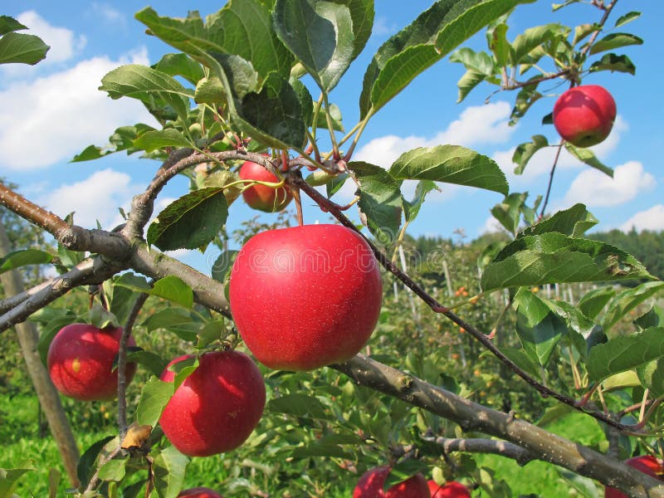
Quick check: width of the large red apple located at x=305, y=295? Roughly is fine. The width across the large red apple located at x=305, y=295 works out to 8 cm.
